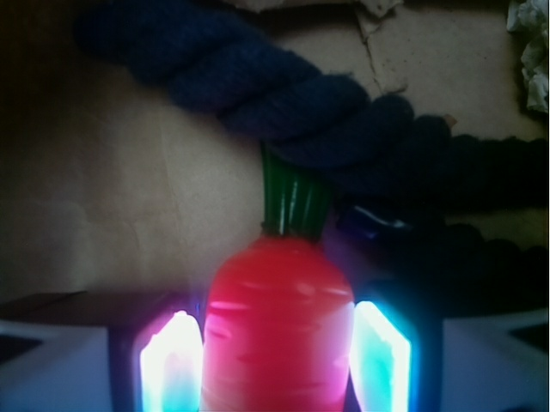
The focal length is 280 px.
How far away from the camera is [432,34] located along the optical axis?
86mm

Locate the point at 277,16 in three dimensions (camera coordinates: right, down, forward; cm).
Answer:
(0.5, -6.5, 9.1)

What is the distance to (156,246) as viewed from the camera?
0.290 ft

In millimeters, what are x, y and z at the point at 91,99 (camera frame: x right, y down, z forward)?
(-56, -36, 89)

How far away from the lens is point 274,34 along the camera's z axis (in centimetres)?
9.2

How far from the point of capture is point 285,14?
0.09 m

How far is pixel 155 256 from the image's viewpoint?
8.8 cm

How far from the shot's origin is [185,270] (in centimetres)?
8.8

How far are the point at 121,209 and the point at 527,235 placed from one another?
0.12 m

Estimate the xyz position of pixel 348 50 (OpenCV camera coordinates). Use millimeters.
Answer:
(28, -52, 89)

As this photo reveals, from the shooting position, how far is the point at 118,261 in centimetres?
8.9

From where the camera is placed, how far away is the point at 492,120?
0.08 metres

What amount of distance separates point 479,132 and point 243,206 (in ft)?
0.25

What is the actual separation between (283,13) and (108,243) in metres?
0.10

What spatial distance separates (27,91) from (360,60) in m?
0.11

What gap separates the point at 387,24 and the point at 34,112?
0.396 ft

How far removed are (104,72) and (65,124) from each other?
2.1 centimetres

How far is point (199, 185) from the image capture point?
0.292 feet
